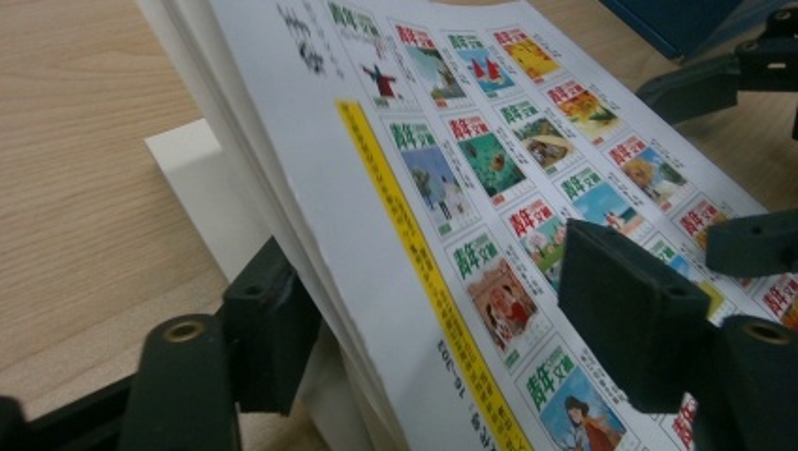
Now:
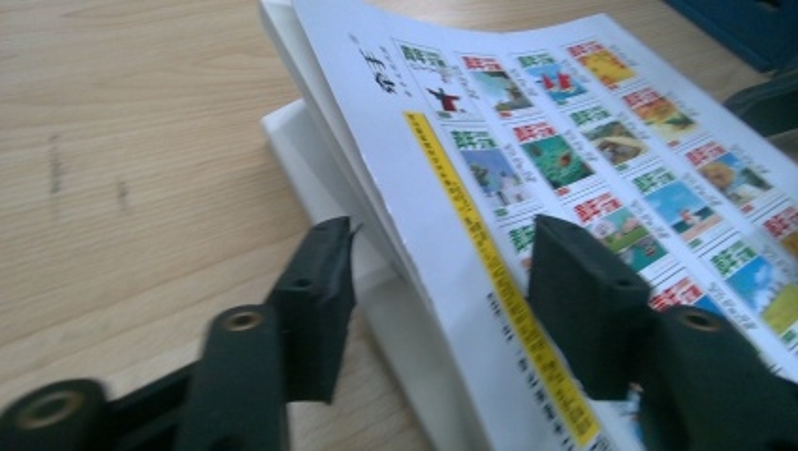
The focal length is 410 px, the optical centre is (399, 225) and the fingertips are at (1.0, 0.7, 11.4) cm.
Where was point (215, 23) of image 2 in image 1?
[77, 12]
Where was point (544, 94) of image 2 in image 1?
[476, 84]
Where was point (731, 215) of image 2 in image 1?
[652, 214]
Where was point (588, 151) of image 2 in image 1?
[519, 152]
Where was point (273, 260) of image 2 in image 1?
[173, 309]
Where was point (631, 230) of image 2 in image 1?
[562, 241]
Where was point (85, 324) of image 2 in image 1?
out of view
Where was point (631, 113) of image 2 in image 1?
[557, 109]
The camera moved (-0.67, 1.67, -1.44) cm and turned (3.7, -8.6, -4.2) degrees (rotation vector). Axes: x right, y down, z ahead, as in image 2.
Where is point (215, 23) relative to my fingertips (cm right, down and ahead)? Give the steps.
In image 1: (77, 12)
Lens distortion: small
Corrected for the turn = (77, 12) rotated by (-3.7, 8.6, 4.2) degrees = (187, 44)
Shift in x = 187 − 215 = -28 px
Pixels from centre = 187 − 399 = -212 px
Depth = (focal length × move right − pixels from centre × move ahead) / shift = (410 × (-0.67) − (-212) × (-1.44)) / (-28) = (-274.7 − 305.28) / (-28) = -579.98 / (-28) = 20.7 cm
Right of the camera = (x − centre x) × depth / focal length = (215 − 399) × 20.7 / 410 = -9.3 cm
Down from the camera = (y − centre y) × depth / focal length = (23 − 225) × 20.7 / 410 = -10.2 cm
Offset = (right, down, depth) − fingertips = (-9.3, -10.2, 20.7) − (1.0, 0.7, 11.4) = (-10.3, -10.9, 9.3) cm
Between the fingers? no
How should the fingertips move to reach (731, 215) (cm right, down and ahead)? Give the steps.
In image 1: (652, 214)
Lens distortion: small
Corrected for the turn = (652, 214) rotated by (-3.7, 8.6, 4.2) degrees = (746, 264)
Shift in y = 264 − 215 = 49 px
Pixels from centre = 264 − 225 = 39 px
Depth = (focal length × move down − pixels from centre × move ahead) / shift = (410 × 1.67 − 39 × (-1.44)) / 49 = (684.7 − (-56.16)) / 49 = 740.86 / 49 = 15.1 cm
Right of the camera ≈ 12.4 cm
Down from the camera ≈ -0.4 cm
Offset = (right, down, depth) − fingertips = (12.4, -0.4, 15.1) − (1.0, 0.7, 11.4) = (11.4, -1.1, 3.7) cm
Between the fingers? no
